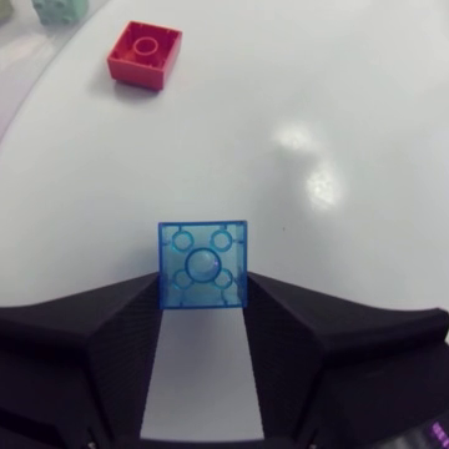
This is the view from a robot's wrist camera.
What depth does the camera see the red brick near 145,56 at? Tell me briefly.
About 13.2 cm from the camera.
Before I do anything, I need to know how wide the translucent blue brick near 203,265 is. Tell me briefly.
3.2 cm wide.
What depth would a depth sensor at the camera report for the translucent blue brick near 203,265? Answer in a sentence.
That's 10.3 cm.
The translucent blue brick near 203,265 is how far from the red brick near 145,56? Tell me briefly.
Around 10.9 cm.
